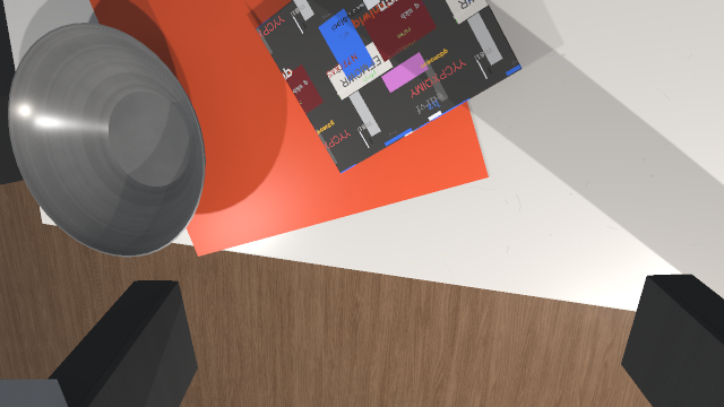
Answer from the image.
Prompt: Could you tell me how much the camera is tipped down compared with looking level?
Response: roughly 69 deg

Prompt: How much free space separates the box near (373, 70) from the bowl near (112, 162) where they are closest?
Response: roughly 6.3 centimetres

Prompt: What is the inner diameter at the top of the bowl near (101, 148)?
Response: roughly 16.7 centimetres

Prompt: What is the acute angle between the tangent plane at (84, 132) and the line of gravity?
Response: roughly 48 deg

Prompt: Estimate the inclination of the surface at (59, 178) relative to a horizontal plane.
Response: roughly 48 deg

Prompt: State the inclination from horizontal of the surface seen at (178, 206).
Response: roughly 45 deg

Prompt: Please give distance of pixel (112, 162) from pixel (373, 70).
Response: roughly 24.3 centimetres

